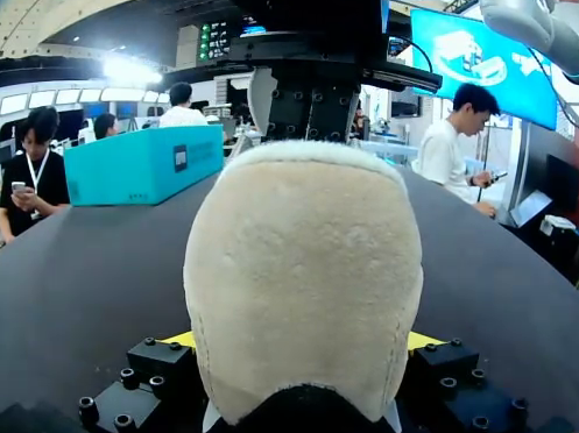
What's the depth of the spot at pixel (126, 65) in this frame (centimetres)? Reply in plain English. -> Somewhere near 423.0 cm.
How far away from the viewer does the spot at pixel (467, 96) sit (centimetres)? Reply in plain English. -> Estimated at 87.6 cm.
Figure out the depth difference between the spot at pixel (168, 231) and the closer spot at pixel (491, 332)
In centimetres, please. Reply in plain English. -> 17.6 cm.
camera to the spot at pixel (184, 59) distance pls
In centimetres, please. Reply in plain English. -> Maybe 494.4 cm.
what depth is the spot at pixel (338, 118) at
In centimetres, please. Reply in plain English. -> Estimated at 12.0 cm.
How far back from the lens is the spot at pixel (143, 105) (centimetres)? Reply in plain English. -> 486.0 cm from the camera.
How far is the spot at pixel (338, 118) to the spot at pixel (491, 332) (centimetres)? Reply in plain English. -> Around 19.1 cm.
Distance from the spot at pixel (467, 96) to the spot at pixel (168, 231) (centimetres)? Reply in plain English. -> Looks like 133.7 cm.
